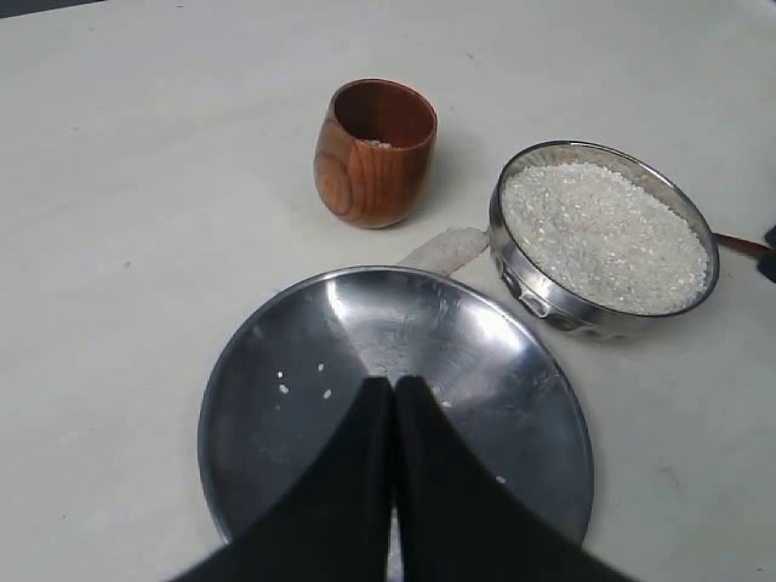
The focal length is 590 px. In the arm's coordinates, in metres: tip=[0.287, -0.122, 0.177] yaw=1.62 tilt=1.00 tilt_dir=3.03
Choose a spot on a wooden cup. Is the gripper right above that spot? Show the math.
Wooden cup: at (378, 132)
Where the gripper would land: (287, 576)
Offset right in the image: about 0.033 m
Offset up in the image: about 0.270 m
Image right, in the arm's axes = (cos(yaw), sin(yaw)) = (cos(1.62), sin(1.62)) = (-0.049, 0.999)
Image up, in the arm's axes = (-sin(yaw), cos(yaw)) = (-0.999, -0.049)
Move = offset right * image right + offset up * image up = 0.033 * (-0.049, 0.999) + 0.270 * (-0.999, -0.049) = (-0.271, 0.020) m
Goal = tip + move = (0.287, -0.122) + (-0.271, 0.020) = (0.016, -0.102) m
Distance to move = sqrt((-0.271)^2 + 0.020^2) = 0.272 m
Lined up (within 0.02 m)? 0.272 >= 0.02, so no
